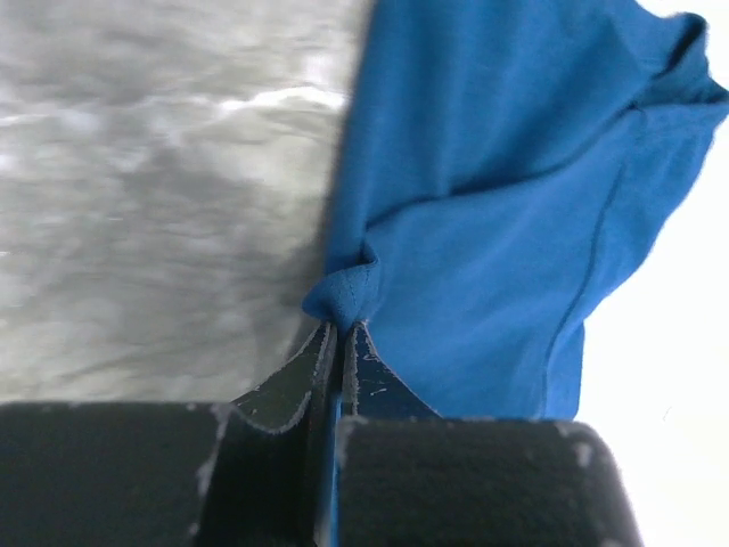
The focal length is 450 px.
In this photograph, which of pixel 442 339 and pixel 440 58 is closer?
pixel 440 58

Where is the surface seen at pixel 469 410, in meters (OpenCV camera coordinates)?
(0.053, 0.067, 0.222)

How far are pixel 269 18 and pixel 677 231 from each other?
0.355 m

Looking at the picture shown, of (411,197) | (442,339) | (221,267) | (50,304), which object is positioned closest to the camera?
(50,304)

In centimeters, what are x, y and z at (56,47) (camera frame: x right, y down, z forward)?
(-6.7, -5.0, 9.7)

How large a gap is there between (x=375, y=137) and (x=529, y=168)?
68 millimetres

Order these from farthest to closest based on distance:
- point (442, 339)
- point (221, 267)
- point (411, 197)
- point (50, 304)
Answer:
point (442, 339) > point (411, 197) > point (221, 267) > point (50, 304)

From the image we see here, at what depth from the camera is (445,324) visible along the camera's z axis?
0.193 meters

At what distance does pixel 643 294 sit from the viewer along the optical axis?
1.160ft

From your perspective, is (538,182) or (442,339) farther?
(442,339)

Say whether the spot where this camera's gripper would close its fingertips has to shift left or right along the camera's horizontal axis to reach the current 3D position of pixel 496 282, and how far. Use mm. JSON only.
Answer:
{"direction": "right", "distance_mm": 66}

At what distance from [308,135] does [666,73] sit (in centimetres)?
20.1

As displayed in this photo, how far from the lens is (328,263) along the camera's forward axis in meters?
0.158

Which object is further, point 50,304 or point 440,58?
point 440,58

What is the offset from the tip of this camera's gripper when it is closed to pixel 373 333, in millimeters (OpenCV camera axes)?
(10, 5, 27)

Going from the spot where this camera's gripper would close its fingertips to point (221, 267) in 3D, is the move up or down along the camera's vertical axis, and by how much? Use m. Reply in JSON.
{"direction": "up", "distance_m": 0.021}

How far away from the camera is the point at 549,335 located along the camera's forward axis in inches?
9.77

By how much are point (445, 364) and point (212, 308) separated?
113 millimetres

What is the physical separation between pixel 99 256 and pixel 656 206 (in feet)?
0.860

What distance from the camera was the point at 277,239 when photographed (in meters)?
0.147

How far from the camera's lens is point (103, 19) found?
0.325 ft

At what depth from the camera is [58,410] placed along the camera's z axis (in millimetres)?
34

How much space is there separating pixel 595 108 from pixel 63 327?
0.196m

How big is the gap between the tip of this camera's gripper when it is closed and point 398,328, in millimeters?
38

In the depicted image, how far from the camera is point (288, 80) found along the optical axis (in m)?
0.128

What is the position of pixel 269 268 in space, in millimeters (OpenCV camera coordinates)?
(-31, -3, 150)

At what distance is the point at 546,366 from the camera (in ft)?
0.819
